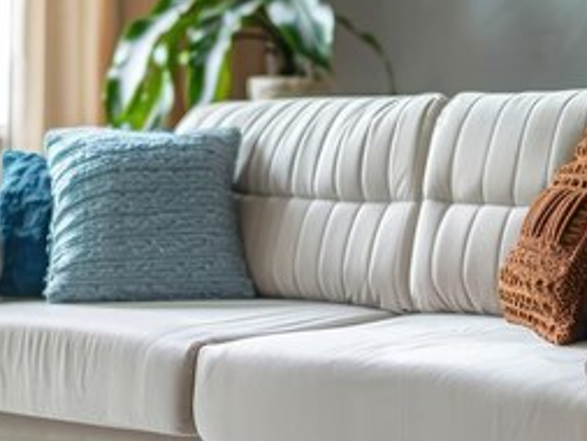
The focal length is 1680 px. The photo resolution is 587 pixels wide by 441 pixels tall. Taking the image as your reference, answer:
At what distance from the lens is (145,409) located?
2832 mm

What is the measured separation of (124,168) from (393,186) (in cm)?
54

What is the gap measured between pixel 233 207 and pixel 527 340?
0.97 metres

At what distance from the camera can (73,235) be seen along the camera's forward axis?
333 cm

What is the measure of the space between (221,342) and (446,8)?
2014 millimetres

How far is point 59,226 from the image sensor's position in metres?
3.37

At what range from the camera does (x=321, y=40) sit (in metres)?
4.19

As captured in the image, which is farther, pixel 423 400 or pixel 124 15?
pixel 124 15

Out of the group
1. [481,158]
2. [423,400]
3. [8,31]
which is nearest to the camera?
[423,400]

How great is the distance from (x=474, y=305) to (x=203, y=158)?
2.26 ft

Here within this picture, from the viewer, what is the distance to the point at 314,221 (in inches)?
134

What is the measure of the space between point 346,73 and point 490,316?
1870 millimetres

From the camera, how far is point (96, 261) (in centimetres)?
330

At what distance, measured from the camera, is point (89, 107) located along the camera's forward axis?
4516 mm

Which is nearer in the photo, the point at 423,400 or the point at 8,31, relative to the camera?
the point at 423,400

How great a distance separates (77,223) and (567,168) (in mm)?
1013

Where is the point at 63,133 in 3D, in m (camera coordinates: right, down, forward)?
(-0.48, -0.18, 3.52)

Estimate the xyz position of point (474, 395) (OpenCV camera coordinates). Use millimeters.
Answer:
(257, 249, 2380)

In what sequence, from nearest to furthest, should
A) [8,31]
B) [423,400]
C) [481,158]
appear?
1. [423,400]
2. [481,158]
3. [8,31]

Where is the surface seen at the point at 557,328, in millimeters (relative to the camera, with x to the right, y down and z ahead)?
(420, 171, 2653)

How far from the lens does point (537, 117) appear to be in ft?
10.2

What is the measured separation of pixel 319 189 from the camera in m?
3.44

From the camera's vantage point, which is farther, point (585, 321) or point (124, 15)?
point (124, 15)
